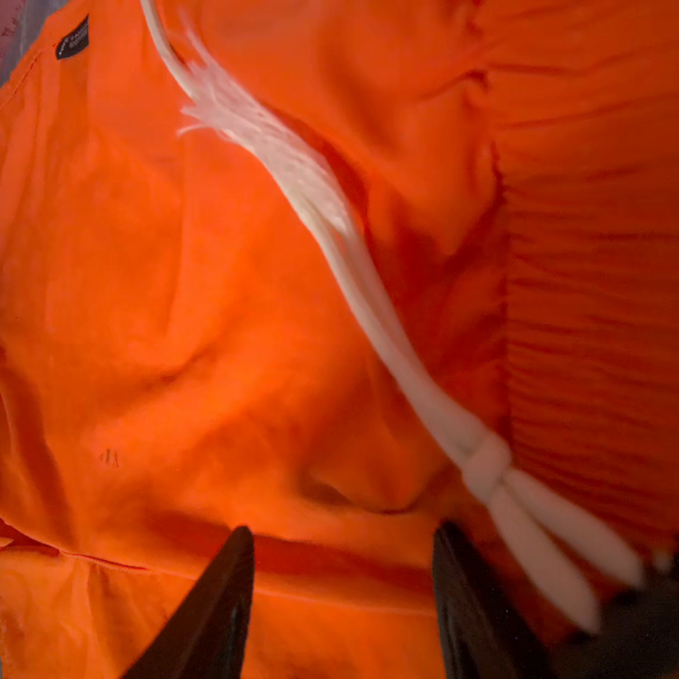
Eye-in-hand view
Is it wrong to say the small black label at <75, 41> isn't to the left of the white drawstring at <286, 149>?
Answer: Yes.
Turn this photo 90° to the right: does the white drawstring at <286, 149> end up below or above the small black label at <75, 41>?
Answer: Below.
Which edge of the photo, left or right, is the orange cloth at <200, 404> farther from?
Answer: Right.
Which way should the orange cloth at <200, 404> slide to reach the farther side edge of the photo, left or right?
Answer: Right.
